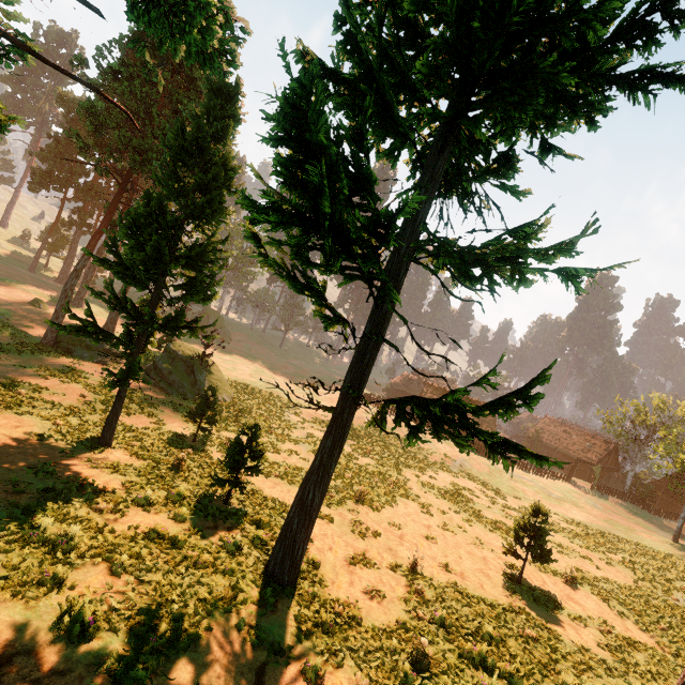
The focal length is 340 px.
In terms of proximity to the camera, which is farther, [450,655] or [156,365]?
[156,365]

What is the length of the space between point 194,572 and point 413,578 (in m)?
8.30

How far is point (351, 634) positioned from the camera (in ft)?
30.2

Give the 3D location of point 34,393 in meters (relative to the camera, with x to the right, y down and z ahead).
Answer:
(-15.64, 2.58, 17.41)

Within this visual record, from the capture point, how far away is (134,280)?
45.7 ft

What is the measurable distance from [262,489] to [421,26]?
18.9 meters

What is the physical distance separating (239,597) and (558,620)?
1217 centimetres

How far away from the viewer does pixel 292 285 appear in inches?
406

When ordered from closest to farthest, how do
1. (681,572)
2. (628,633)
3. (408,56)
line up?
(408,56) < (628,633) < (681,572)

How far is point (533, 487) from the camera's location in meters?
38.1

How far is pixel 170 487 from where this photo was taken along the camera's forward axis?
517 inches

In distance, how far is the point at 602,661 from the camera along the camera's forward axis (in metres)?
10.8

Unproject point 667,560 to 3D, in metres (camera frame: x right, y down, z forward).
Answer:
(23.04, 15.45, 24.30)

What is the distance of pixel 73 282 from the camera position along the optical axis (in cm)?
2725

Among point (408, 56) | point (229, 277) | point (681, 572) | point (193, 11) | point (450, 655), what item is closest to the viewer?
point (193, 11)

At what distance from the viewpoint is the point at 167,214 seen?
1303 cm

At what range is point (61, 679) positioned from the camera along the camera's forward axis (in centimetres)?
552

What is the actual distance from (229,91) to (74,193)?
189ft

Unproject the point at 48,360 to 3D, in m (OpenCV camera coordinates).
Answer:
(-20.36, 1.22, 23.73)

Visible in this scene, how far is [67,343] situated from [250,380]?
18346 mm

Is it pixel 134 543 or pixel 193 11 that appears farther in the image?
pixel 134 543

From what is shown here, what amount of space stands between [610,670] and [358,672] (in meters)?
8.76

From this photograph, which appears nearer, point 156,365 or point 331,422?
point 331,422
